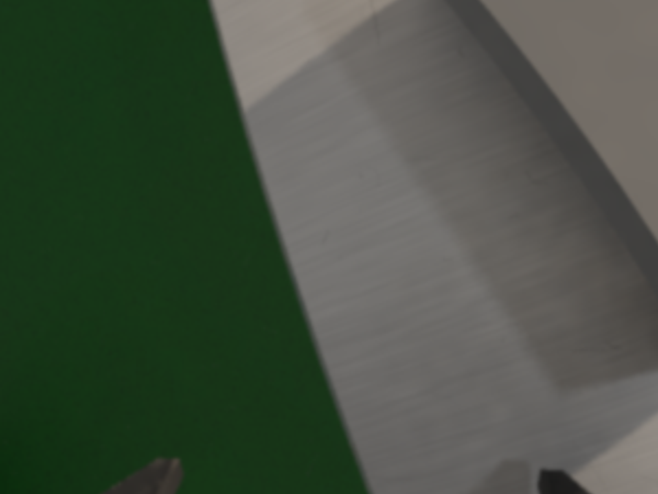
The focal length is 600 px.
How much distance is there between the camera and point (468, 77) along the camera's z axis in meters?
0.114

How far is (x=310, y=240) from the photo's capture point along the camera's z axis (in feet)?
0.412

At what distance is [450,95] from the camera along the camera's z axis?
4.54 inches

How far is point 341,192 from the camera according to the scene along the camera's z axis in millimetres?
123

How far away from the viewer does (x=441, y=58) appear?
11.6 cm

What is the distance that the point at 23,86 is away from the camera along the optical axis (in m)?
1.159

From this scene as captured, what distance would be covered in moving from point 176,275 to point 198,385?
7.18 inches

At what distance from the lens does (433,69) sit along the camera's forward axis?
11.7 cm

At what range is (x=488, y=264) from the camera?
112 mm

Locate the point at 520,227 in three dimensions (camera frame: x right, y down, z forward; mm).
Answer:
(36, -4, 109)

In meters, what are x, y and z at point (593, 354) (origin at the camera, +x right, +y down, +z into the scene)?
(0.049, 0.020, 0.103)

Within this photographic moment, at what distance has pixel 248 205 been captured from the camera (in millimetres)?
931

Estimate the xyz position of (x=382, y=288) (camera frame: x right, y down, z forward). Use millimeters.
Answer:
(11, 8, 119)
